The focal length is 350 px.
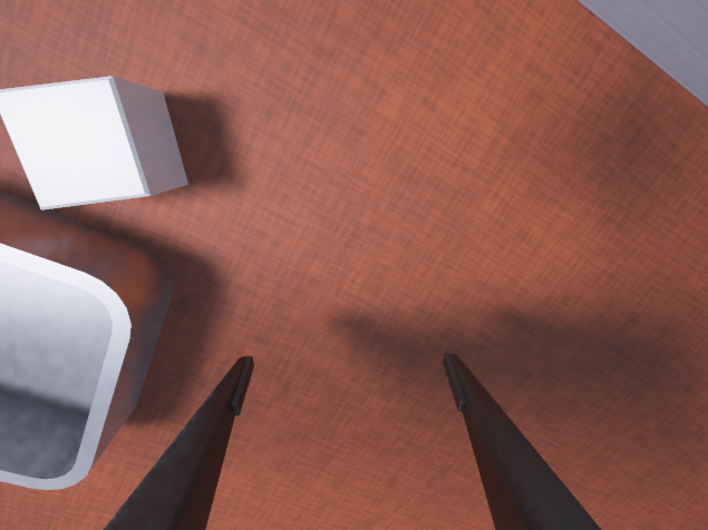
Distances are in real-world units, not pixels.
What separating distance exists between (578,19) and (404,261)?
0.12 m

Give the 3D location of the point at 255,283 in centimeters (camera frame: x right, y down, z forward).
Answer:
(-4.5, 0.9, 16.1)

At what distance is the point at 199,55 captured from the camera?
0.425ft

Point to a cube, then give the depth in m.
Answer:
(93,140), 0.105 m

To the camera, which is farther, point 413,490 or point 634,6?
point 634,6

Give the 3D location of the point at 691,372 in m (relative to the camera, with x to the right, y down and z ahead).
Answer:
(0.193, 0.062, 0.198)

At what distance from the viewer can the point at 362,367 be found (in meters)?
0.18

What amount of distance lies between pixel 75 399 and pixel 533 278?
0.23 m

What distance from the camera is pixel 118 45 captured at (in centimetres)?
12.7

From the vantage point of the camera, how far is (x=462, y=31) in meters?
0.13

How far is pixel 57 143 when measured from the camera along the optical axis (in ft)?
0.34

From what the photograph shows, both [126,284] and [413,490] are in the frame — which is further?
[413,490]

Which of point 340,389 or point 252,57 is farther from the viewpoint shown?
point 340,389

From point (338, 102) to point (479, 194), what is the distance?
2.86 inches

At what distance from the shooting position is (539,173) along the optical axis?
15.4 centimetres

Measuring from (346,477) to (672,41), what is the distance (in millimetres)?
564

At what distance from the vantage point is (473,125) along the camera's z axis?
145 mm

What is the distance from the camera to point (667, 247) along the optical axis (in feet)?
0.56
